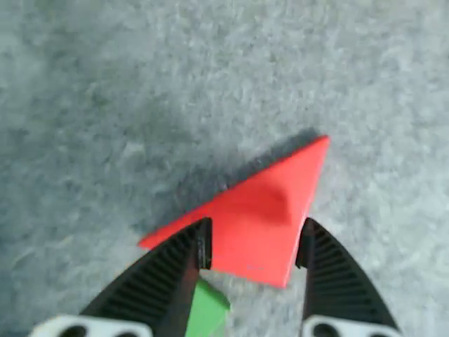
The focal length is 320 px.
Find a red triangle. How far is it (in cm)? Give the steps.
Location: (257, 217)
Endpoints: (232, 188), (286, 283)
Size in pixels = sqrt((286 - 232)^2 + (283 - 188)^2) = 109 px
Real size ≈ 4.8 cm
Distance = focal length * real size / size in pixels = 320 * 4.8 / 109 = 14.1 cm
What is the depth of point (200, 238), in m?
0.11
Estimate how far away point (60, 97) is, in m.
0.15
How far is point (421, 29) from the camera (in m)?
0.14
